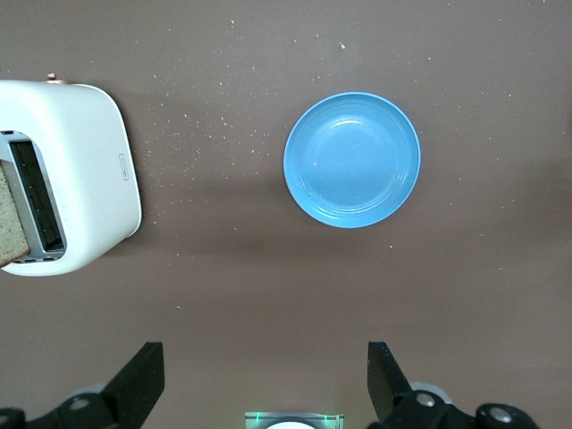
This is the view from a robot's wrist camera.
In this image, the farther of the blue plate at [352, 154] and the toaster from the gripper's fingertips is the blue plate.
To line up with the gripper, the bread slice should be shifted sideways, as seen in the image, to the right.
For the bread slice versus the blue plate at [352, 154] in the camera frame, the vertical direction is down.
